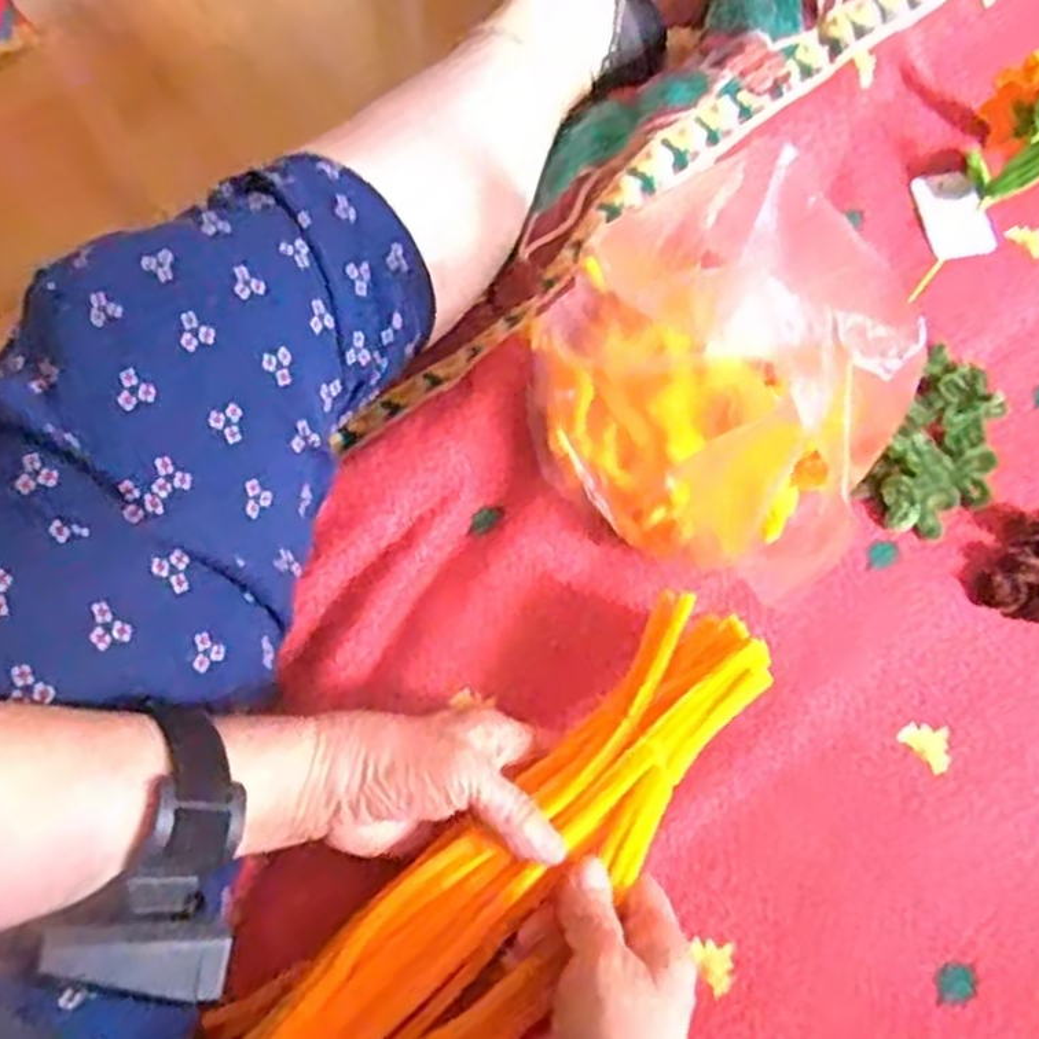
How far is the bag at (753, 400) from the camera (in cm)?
46.6
